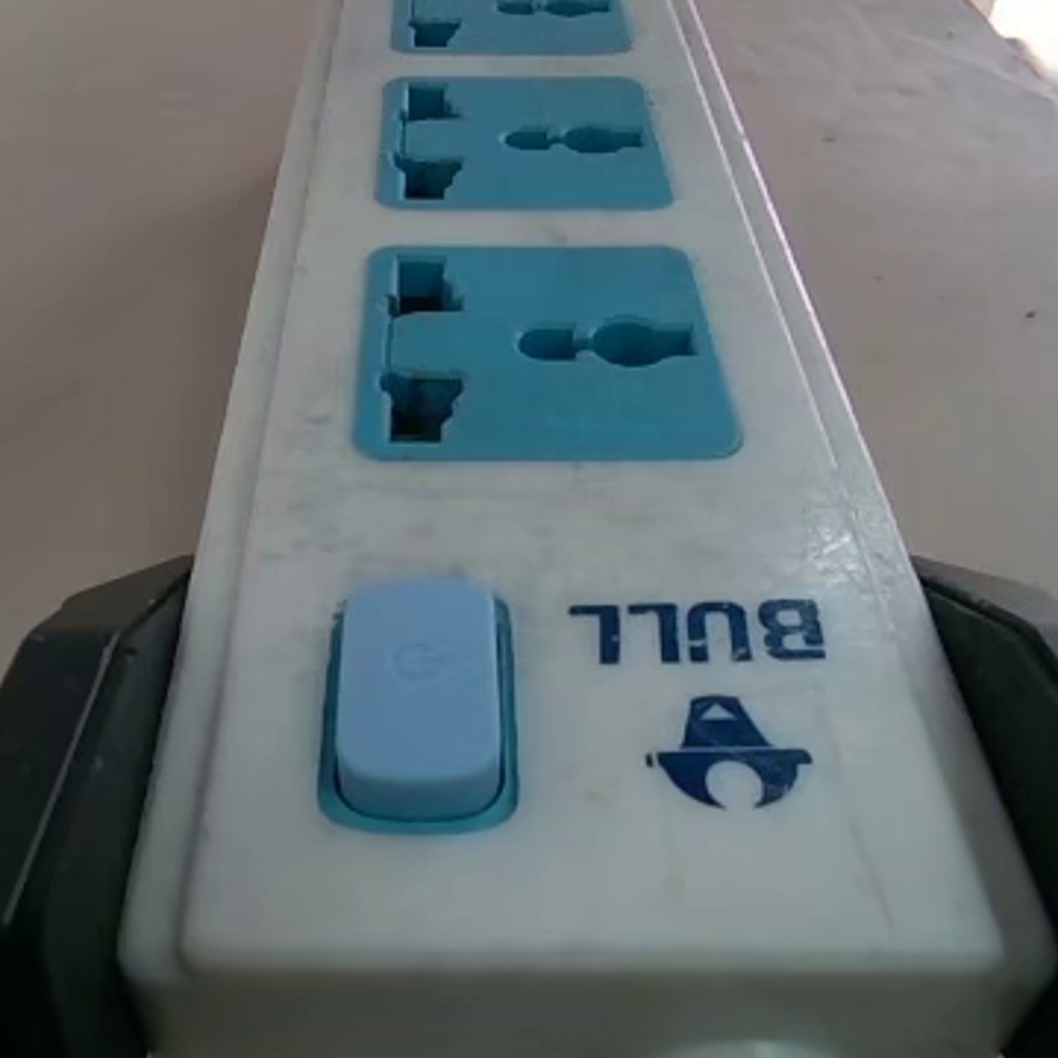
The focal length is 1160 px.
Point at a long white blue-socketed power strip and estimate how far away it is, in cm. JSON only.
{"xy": [574, 821], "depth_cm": 7.3}
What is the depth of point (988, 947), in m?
0.066
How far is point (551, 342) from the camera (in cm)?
11.1
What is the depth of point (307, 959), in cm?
6.7
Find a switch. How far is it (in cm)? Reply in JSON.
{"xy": [421, 683], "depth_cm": 7.7}
